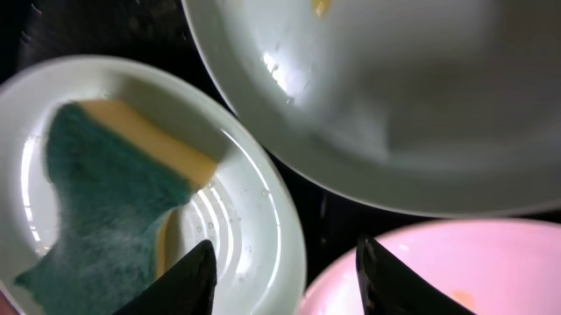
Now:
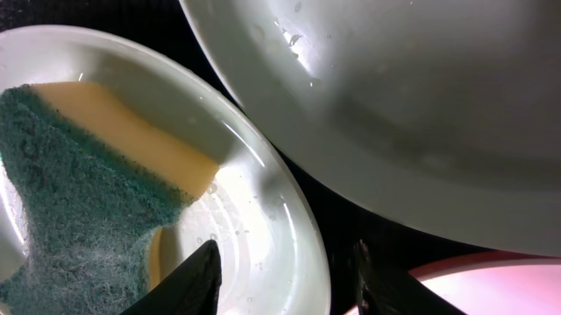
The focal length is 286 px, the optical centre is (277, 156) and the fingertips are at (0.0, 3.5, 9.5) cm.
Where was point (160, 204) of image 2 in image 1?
[175, 189]
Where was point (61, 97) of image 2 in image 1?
[99, 110]
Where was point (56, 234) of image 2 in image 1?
[88, 217]
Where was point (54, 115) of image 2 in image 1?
[96, 123]
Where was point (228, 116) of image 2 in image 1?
[226, 125]
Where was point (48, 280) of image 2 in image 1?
[75, 261]
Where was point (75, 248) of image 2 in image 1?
[101, 231]
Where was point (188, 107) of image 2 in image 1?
[194, 118]
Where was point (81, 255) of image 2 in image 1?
[105, 237]
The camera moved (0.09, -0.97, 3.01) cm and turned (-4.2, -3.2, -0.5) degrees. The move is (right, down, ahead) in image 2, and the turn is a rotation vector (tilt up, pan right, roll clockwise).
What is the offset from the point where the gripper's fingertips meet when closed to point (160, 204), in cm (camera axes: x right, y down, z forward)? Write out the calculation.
In image 1: (175, 189)
Lens distortion: small
Corrected for the turn = (175, 189) rotated by (4.2, 3.2, 0.5) degrees = (193, 167)
Disparity in y = 167 − 204 = -37 px
Pixels from centre = 167 − 156 = 11 px
Depth = (focal length × move down − pixels from centre × move ahead) / disparity = (286 × (-0.97) − 11 × 3.01) / (-37) = (-277.42 − 33.11) / (-37) = -310.53 / (-37) = 8.4 cm
Right of the camera = (x − centre x) × depth / focal length = (160 − 277) × 8.4 / 286 = -3.4 cm
Down from the camera = (y − centre y) × depth / focal length = (204 − 156) × 8.4 / 286 = 1.4 cm
From the fingertips = (right, down, depth) − fingertips = (-3.4, 1.4, 8.4) − (0.0, 3.5, 9.5) = (-3.4, -2.1, -1.1) cm
Between the fingers? no
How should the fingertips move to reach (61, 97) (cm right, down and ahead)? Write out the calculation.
In image 1: (99, 110)
Lens distortion: small
Corrected for the turn = (99, 110) rotated by (4.2, 3.2, 0.5) degrees = (119, 89)
Disparity in x = 119 − 61 = 58 px
Pixels from centre = 119 − 277 = -158 px
Depth = (focal length × move right − pixels from centre × move ahead) / disparity = (286 × 0.09 − (-158) × 3.01) / 58 = (25.74 − (-475.58)) / 58 = 501.32 / 58 = 8.6 cm
Right of the camera = (x − centre x) × depth / focal length = (61 − 277) × 8.6 / 286 = -6.5 cm
Down from the camera = (y − centre y) × depth / focal length = (97 − 156) × 8.6 / 286 = -1.8 cm
From the fingertips = (right, down, depth) − fingertips = (-6.5, -1.8, 8.6) − (0.0, 3.5, 9.5) = (-6.5, -5.3, -0.9) cm
Between the fingers? no
